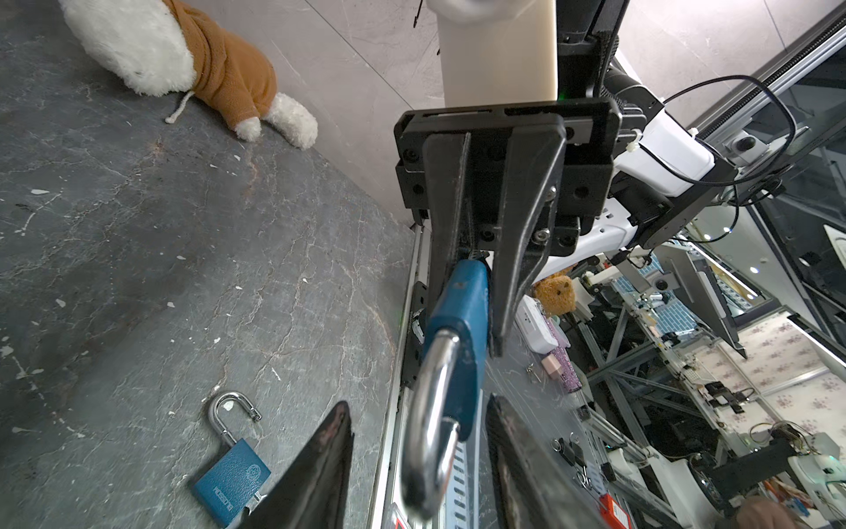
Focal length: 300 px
Work out how much the end effector should move sideways and vertically to point at the padlock. (Unit: centimeters)
Answer: Left 13.3 cm, down 14.0 cm.
Along the approach direction, how far must the gripper still advance to reach the padlock, in centimeters?
Answer: 5.5 cm.
